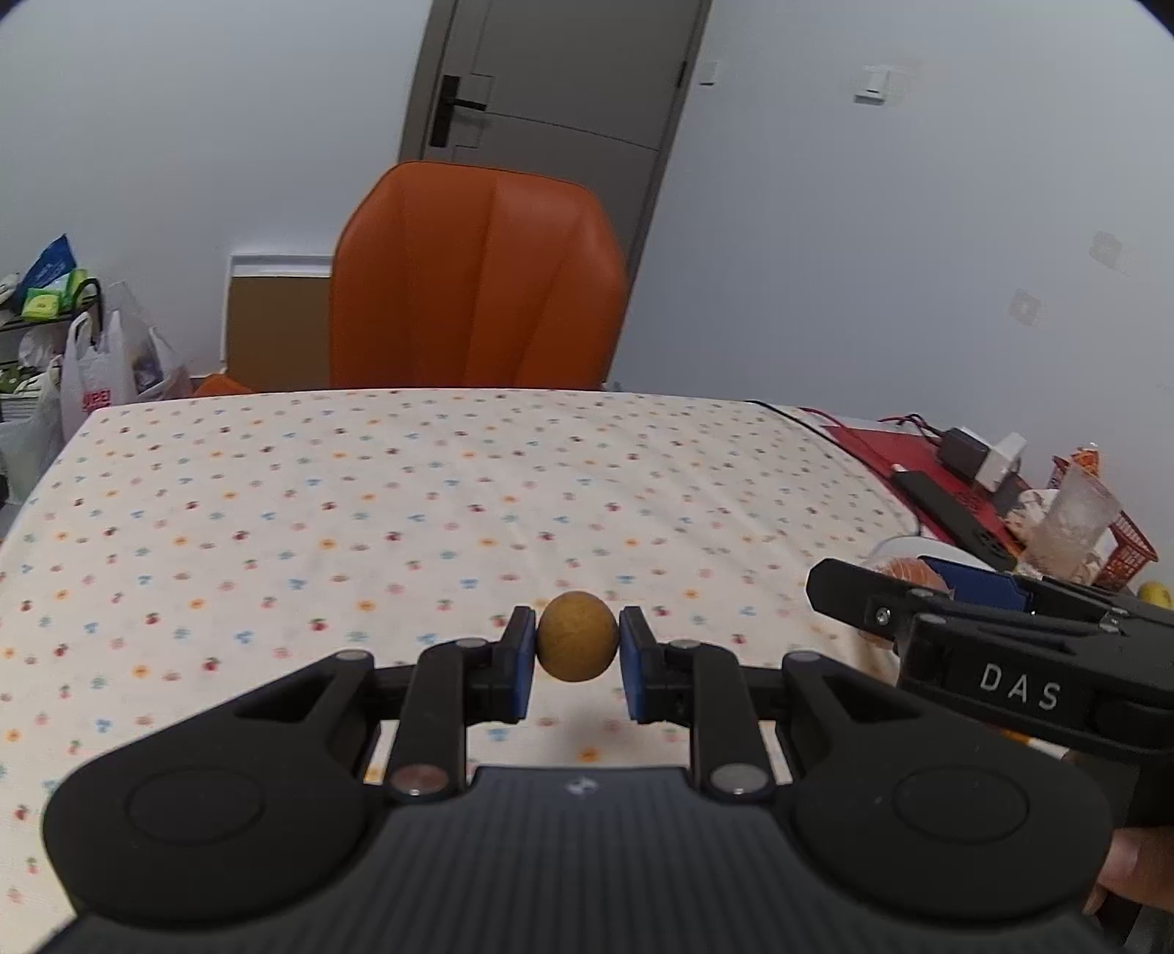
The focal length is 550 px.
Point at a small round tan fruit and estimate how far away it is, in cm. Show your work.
Location: (577, 627)
Edge pixels: (577, 591), (577, 681)
Size in pixels = 681 − 591 = 90 px
Actual size ≈ 2.5 cm
Depth = focal length × actual size / size in pixels = 550 × 2.5 / 90 = 15.3 cm
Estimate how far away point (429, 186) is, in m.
0.775
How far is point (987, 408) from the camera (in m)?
0.766
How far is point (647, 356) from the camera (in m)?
1.847
